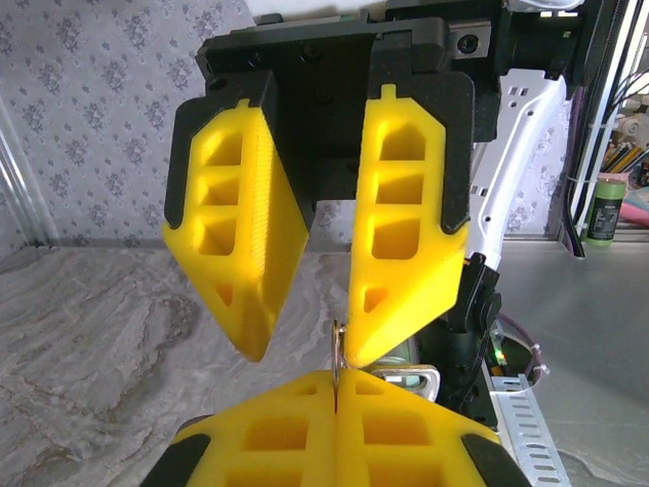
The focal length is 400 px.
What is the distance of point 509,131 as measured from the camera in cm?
37.6

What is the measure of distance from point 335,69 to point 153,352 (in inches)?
19.25

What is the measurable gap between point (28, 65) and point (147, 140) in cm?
22.1

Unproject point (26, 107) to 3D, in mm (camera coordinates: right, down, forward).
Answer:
(-534, -244, 716)

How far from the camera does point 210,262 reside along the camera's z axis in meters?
0.099

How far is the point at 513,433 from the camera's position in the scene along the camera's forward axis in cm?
39.2

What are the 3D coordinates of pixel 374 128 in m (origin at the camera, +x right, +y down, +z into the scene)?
(0.012, -0.028, 0.097)

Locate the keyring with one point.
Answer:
(338, 351)

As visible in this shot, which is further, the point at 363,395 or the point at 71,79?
the point at 71,79

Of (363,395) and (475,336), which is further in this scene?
(475,336)

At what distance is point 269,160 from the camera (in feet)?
0.367

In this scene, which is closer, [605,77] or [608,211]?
[605,77]

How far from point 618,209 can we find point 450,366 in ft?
1.528

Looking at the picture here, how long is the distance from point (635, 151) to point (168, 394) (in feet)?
2.547

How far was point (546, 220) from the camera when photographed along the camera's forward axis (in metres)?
0.717

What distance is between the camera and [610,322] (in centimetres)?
52.0

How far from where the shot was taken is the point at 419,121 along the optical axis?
95 mm

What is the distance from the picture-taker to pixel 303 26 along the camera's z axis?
119 mm
